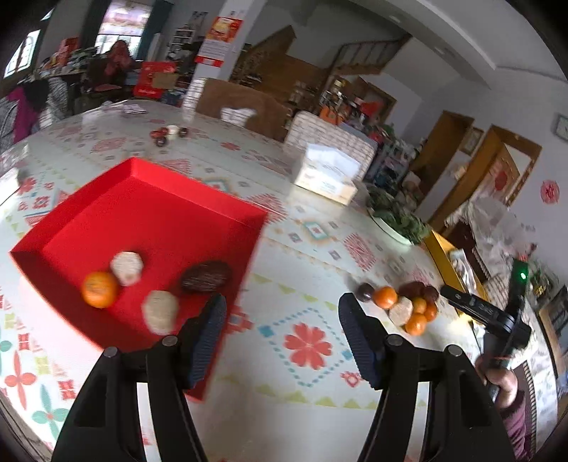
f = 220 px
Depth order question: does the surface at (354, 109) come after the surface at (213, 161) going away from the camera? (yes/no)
Yes.

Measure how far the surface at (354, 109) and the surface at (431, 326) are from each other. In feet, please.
Roughly 10.4 feet.

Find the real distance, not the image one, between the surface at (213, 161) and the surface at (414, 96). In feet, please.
Roughly 16.6 feet.

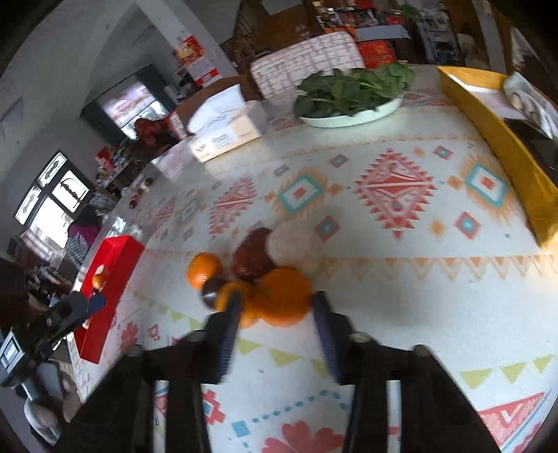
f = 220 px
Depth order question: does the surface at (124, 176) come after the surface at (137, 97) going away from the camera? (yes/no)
No.

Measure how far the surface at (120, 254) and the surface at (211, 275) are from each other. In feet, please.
Roughly 0.7 feet.

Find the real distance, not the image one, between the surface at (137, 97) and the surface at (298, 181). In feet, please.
Roughly 22.0 feet.

